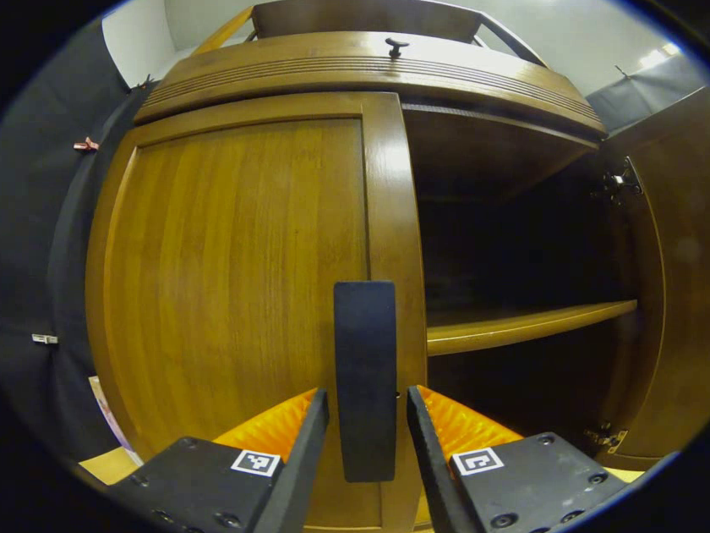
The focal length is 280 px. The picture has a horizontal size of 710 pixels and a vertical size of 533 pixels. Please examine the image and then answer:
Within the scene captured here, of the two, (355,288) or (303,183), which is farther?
(303,183)

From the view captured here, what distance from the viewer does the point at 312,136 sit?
177 millimetres

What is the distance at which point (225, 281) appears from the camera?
0.160 meters

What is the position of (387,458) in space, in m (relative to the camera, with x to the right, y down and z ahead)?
(0.016, 0.115, 0.108)

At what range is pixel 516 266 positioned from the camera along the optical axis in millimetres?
460

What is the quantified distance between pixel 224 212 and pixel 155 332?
11.1 cm

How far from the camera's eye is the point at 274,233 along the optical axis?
16.6 cm

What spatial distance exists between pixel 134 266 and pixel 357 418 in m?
0.192

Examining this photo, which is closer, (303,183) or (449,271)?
(303,183)

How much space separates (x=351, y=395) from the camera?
0.117 metres

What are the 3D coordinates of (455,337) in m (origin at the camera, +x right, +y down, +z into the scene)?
(0.065, 0.053, 0.162)

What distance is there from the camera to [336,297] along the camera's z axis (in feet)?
0.410

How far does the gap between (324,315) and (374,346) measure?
0.048 m

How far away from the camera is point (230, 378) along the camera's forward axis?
15.1cm

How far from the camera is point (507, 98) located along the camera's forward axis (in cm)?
18.7

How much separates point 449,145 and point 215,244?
0.274 metres

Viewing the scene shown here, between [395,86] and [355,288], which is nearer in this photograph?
[355,288]

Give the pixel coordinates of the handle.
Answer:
[366, 375]
